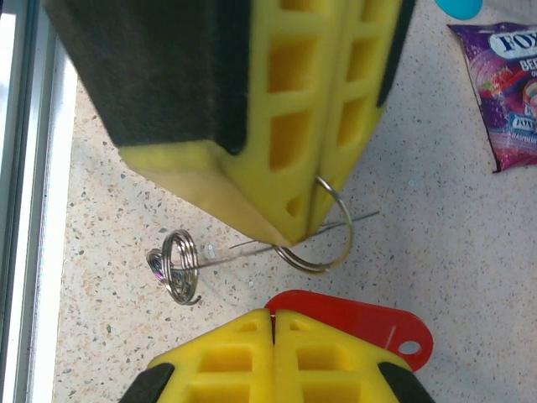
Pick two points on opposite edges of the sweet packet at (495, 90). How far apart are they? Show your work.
True size ≈ 15.8 cm
Opposite edges: (492, 25), (499, 171)
Size in the image = √((499 − 492)² + (171 − 25)²) = 146 px
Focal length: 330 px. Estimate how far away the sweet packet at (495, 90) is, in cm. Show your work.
Distance from the camera = focal length × true size / size in the image = 330 × 15.8 / 146 = 35.7 cm
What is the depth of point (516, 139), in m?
0.32
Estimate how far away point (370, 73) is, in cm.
6.8
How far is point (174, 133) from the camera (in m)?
0.05
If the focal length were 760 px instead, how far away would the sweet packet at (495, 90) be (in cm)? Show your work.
Distance from the camera = focal length × true size / size in the image = 760 × 15.8 / 146 = 82.2 cm
